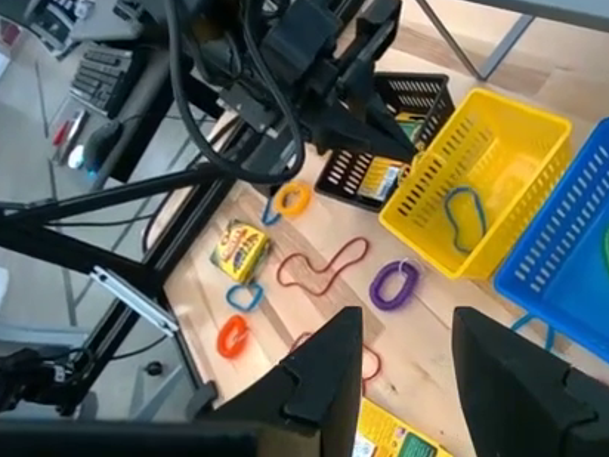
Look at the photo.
<question>From the camera, how far is pixel x=104, y=164 in inches? Roughly is fine. Answer in a sentence.</question>
<answer>The estimated depth of pixel x=104, y=164 from the camera is 41 inches.</answer>
<question>Depth of pixel x=417, y=161 from the viewer in inches? Roughly is fine. Answer in a sentence.</question>
<answer>The depth of pixel x=417, y=161 is 17 inches.</answer>
<question>Is pixel x=430, y=59 nearer to the point the photo was taken from than pixel x=410, y=250? Write 1 for yes and 0 for no.</question>
<answer>0</answer>
<question>Find the distance between pixel x=473, y=182 and the camera. (Unit: inches) Roughly is fine. Answer in a sentence.</question>
<answer>Pixel x=473, y=182 sits 18 inches from the camera.</answer>
<question>How far off is pixel x=555, y=340 from whoever took this picture in inches? Roughly is fine. Answer in a sentence.</question>
<answer>The camera is separated from pixel x=555, y=340 by 14 inches.</answer>
<question>Is pixel x=444, y=98 more distant from the camera than 8 inches? Write 1 for yes and 0 for no.</question>
<answer>1</answer>
